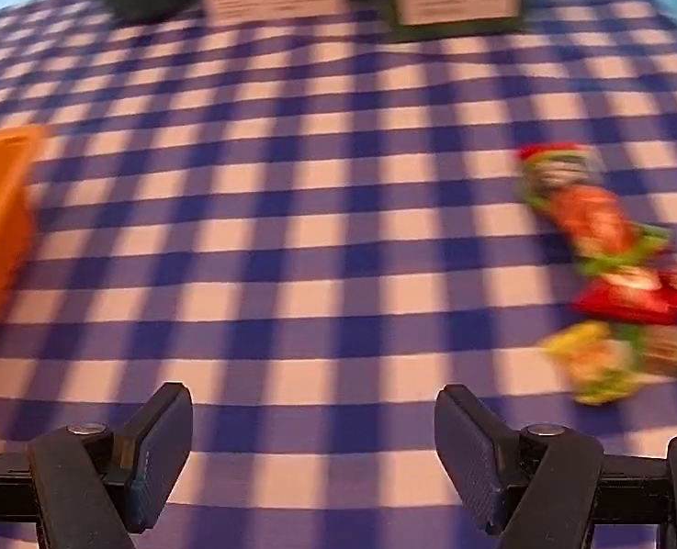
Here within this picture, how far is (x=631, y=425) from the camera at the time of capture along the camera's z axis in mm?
295

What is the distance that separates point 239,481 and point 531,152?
263 mm

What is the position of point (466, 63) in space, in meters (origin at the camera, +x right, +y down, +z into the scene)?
(0.103, -0.168, 0.527)

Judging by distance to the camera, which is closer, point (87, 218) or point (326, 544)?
point (326, 544)

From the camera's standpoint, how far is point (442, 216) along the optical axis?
1.358 feet

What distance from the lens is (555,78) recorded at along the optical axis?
0.50m

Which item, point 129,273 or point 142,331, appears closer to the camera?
point 142,331

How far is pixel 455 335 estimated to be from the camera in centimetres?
34.8

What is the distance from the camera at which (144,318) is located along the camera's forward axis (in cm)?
38.2

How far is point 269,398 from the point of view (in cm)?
33.4

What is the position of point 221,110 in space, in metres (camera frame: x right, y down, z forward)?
(-0.092, -0.129, 0.528)

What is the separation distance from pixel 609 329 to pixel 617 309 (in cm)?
1.3

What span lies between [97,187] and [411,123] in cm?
23.2

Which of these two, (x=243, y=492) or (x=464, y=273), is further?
(x=464, y=273)

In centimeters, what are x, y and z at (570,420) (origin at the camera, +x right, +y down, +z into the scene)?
(10.8, 6.8, 30.3)

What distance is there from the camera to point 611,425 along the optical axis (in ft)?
0.97

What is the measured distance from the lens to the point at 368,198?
0.43 m

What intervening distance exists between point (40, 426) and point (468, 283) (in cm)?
24.3

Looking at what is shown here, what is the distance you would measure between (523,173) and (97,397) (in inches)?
11.04

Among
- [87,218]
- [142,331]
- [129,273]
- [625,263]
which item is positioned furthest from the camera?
[87,218]

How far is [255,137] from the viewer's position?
0.49m

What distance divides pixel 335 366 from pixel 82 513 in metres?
0.28

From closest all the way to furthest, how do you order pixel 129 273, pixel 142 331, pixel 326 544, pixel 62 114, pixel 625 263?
pixel 326 544 < pixel 625 263 < pixel 142 331 < pixel 129 273 < pixel 62 114
